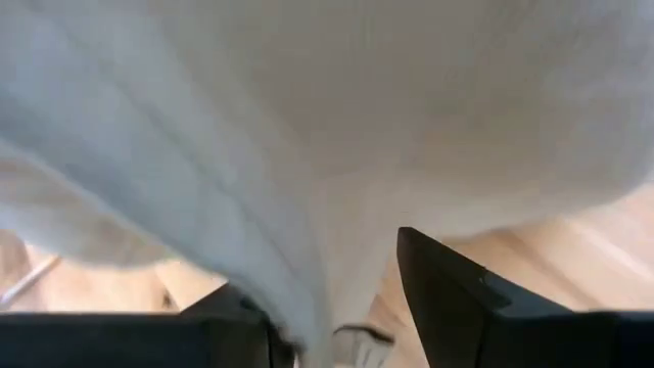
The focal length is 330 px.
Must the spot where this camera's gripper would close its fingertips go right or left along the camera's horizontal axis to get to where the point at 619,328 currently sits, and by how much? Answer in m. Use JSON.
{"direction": "right", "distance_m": 0.020}

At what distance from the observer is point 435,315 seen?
77 mm

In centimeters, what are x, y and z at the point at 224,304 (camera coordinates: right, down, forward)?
(-1.8, 2.1, 5.8)

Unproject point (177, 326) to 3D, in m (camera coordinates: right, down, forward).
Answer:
(-0.015, 0.015, 0.034)

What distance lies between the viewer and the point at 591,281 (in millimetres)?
230

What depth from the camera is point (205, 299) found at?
6.2cm

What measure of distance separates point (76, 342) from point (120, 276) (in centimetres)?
30.6

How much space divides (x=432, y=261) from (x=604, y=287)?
0.760 feet

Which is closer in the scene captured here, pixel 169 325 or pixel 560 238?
pixel 169 325

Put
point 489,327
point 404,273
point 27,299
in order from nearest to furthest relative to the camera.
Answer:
point 489,327 < point 404,273 < point 27,299

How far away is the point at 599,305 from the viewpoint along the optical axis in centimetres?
22.3

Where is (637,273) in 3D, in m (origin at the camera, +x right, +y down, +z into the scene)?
(0.216, 0.063, 0.229)

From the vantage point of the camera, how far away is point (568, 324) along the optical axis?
4.1 cm

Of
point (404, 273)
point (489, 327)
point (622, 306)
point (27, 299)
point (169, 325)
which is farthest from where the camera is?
point (27, 299)

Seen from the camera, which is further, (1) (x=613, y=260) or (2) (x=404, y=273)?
(1) (x=613, y=260)

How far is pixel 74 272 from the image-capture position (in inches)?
11.77

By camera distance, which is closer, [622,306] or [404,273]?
[404,273]

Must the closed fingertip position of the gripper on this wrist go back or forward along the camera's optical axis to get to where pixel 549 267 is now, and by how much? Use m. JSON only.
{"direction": "forward", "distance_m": 0.129}

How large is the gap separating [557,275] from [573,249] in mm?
24

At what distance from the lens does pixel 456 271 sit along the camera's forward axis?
0.071m

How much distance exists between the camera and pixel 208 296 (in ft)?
0.205

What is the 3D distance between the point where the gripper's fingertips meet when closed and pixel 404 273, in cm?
1.9

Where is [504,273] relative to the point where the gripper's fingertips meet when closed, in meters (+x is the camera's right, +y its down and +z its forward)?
(0.120, 0.047, 0.132)

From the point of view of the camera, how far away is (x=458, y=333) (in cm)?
6.8

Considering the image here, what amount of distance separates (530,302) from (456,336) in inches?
0.67

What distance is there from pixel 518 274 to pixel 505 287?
20.9 centimetres

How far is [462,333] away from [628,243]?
258 millimetres
